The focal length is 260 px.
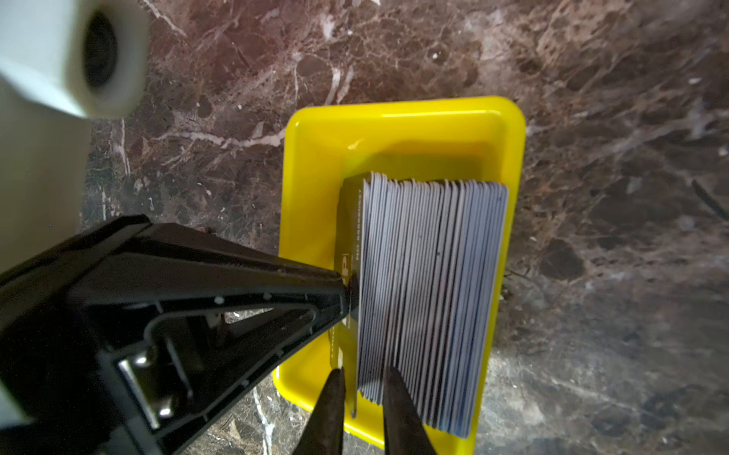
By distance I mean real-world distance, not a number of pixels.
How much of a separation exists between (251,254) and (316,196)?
1.78 inches

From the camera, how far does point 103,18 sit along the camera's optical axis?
0.211ft

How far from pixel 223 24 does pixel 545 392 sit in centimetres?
29.0

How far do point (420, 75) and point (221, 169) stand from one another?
0.155m

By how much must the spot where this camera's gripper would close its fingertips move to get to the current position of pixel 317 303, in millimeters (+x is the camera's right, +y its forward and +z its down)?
(-17, 7, -25)

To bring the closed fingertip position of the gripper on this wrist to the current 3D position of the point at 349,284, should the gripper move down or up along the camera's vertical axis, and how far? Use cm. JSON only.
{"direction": "up", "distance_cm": 3.1}

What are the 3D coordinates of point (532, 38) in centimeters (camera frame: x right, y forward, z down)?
(7.5, 11.2, -8.1)

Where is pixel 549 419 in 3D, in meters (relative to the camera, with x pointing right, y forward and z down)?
(0.087, 0.118, 0.080)

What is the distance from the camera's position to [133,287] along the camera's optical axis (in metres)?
0.070

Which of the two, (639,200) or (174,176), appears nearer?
(639,200)

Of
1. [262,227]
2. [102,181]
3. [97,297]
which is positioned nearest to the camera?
[97,297]

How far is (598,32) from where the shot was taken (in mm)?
103

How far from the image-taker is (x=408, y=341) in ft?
0.314

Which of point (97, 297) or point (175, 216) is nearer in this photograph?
point (97, 297)

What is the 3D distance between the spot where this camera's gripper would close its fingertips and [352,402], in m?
0.020

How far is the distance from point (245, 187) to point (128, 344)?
0.133 metres

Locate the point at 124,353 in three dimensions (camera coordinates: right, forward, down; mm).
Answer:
(-66, 70, 30)

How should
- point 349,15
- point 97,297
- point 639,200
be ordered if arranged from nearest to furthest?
point 97,297 → point 639,200 → point 349,15

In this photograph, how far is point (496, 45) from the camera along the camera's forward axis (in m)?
0.118

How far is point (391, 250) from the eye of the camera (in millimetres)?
95

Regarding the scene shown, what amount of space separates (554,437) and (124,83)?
0.210 meters

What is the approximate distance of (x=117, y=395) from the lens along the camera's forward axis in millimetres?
73

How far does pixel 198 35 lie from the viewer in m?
0.196

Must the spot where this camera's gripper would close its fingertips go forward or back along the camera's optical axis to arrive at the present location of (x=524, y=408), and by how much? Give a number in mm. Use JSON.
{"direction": "forward", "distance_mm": 28}

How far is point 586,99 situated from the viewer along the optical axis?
10.6cm

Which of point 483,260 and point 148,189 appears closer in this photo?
point 483,260
